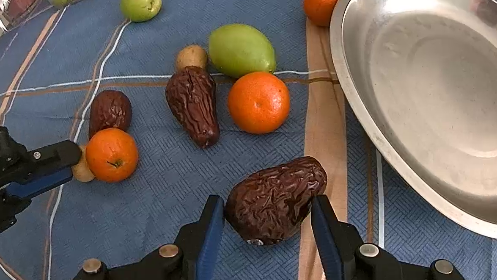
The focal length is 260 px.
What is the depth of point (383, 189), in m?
0.13
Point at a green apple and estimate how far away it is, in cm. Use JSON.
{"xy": [141, 2], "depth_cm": 20.9}
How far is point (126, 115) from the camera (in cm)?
16.4
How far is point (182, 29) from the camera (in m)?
0.21
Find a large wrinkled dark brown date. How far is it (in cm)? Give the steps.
Pixel: (279, 195)
Endpoints: (263, 169), (295, 234)
Apparent size = sqrt((295 - 263)**2 + (234 - 169)**2) = 72 px
Real size ~ 3.4 cm
Distance from the camera = focal length * real size / apparent size = 260 * 3.4 / 72 = 12.3 cm
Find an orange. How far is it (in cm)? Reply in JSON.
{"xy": [324, 1], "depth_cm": 16.6}
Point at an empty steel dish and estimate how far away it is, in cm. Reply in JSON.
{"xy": [456, 98], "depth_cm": 15.0}
